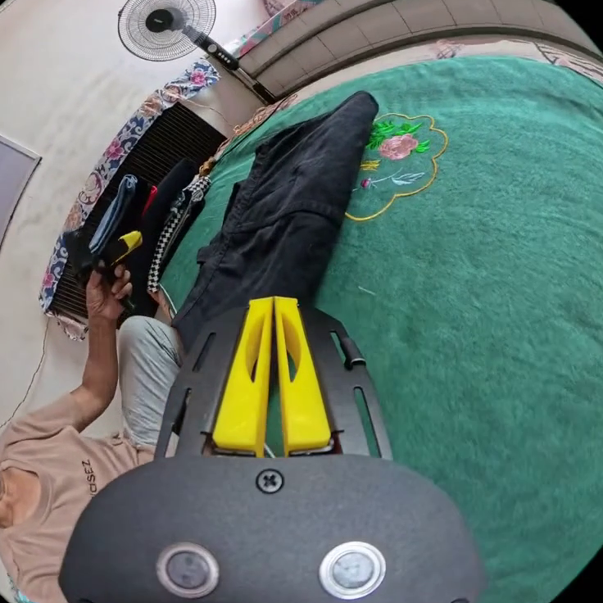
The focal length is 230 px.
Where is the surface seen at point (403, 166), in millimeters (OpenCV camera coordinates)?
(228, -289, 431)

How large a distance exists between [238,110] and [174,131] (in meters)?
0.855

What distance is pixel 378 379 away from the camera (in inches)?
12.71

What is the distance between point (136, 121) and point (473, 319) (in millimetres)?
2641

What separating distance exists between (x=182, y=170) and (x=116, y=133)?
128.5 centimetres

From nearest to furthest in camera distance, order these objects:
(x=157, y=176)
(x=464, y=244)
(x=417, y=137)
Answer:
(x=464, y=244)
(x=417, y=137)
(x=157, y=176)

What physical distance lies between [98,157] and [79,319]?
61.98 inches

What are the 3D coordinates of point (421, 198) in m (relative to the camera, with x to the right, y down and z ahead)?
(0.230, -0.192, 0.384)

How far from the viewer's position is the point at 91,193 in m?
1.341

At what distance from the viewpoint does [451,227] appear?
333 mm

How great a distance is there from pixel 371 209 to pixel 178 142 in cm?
227.0

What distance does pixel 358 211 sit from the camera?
18.38 inches

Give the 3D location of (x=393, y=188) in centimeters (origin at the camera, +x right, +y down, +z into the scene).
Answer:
(19.5, -23.3, 42.9)

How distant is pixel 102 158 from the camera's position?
1.305 meters

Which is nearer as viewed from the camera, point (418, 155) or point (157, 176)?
point (418, 155)

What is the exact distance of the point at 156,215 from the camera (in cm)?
116.8

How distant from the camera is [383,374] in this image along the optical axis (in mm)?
322

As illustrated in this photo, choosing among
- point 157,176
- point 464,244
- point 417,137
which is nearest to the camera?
point 464,244

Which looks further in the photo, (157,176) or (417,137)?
(157,176)

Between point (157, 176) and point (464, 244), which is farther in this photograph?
point (157, 176)

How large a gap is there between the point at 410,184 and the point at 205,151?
2.304 m

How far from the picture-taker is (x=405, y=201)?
40.4 cm

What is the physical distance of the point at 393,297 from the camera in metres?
0.358
